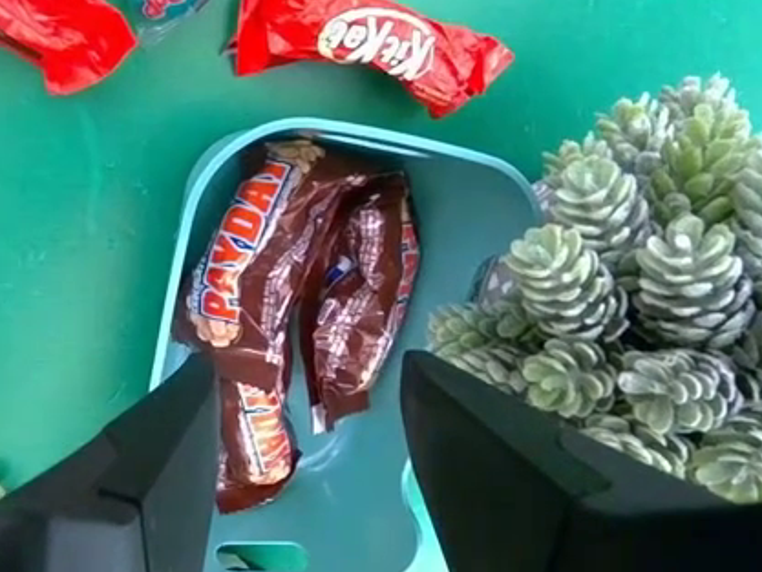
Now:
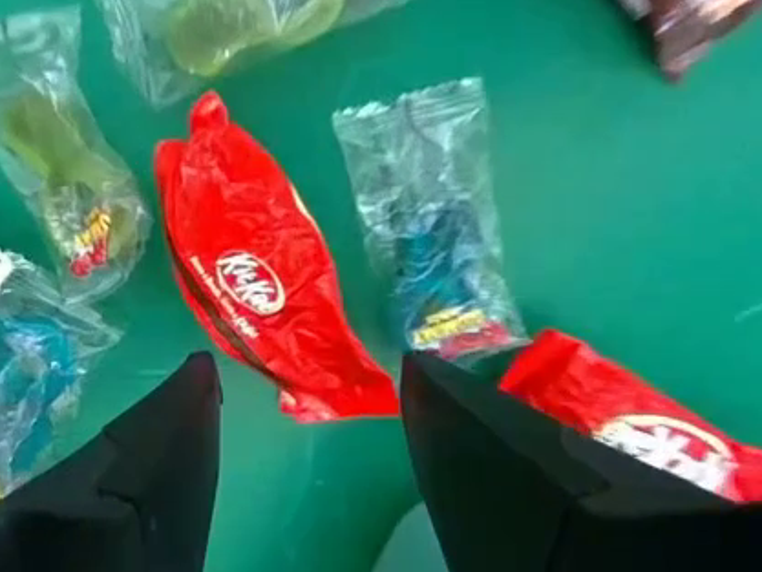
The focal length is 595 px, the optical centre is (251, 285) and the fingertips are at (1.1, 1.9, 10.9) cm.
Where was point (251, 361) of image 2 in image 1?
out of view
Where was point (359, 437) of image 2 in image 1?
[131, 107]
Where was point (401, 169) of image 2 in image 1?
out of view
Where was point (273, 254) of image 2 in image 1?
out of view
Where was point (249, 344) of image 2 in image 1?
out of view
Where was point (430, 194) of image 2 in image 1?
out of view
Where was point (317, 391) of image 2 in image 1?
[64, 52]
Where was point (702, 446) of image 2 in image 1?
[407, 27]
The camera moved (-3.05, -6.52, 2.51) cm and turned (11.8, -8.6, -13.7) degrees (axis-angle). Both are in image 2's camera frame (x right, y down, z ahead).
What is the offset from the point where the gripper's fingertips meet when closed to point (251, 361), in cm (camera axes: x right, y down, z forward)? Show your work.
Same point in image 1: out of view, so can't triangulate
Depth ≈ 14.9 cm
Right of the camera = (x - centre x) · depth / focal length = (251 - 251) · 14.9 / 595 = 0.0 cm
Down from the camera = (y - centre y) · depth / focal length = (361 - 285) · 14.9 / 595 = 1.9 cm
From the fingertips = (right, down, depth) - fingertips = (0.0, 1.9, 14.9) - (1.1, 1.9, 10.9) = (-1.1, 0.0, 4.0) cm
Between the fingers? no
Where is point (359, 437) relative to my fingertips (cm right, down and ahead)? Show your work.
Same point in image 1: (131, 107)
Lens distortion: small
Without the rotation = (131, 107) rotated by (-11.8, 8.6, 13.7) degrees = (253, 224)
Shift in y = 224 - 437 = -213 px
Pixels from centre = 224 - 285 = -61 px
Depth = (focal length · move down - pixels from centre · move ahead) / shift = (595 · (-6.52) - (-61) · 2.51) / (-213) = (-3879.4 - (-153.11)) / (-213) = -3726.29 / (-213) = 17.5 cm
Right of the camera = (x - centre x) · depth / focal length = (359 - 251) · 17.5 / 595 = 3.2 cm
Down from the camera = (y - centre y) · depth / focal length = (437 - 285) · 17.5 / 595 = 4.5 cm
From the fingertips = (right, down, depth) - fingertips = (3.2, 4.5, 17.5) - (1.1, 1.9, 10.9) = (2.1, 2.6, 6.6) cm
Between the fingers? no
